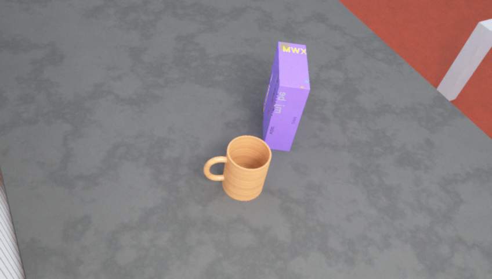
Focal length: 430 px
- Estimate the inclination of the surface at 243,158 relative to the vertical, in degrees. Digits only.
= 0
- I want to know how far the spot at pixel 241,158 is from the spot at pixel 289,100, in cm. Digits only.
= 13.7
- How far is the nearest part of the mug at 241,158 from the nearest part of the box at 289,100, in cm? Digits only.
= 6.0
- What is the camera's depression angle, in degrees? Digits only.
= 48
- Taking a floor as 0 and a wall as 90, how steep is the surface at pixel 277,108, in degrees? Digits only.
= 90
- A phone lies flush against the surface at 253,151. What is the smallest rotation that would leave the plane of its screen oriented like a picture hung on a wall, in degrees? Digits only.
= 0
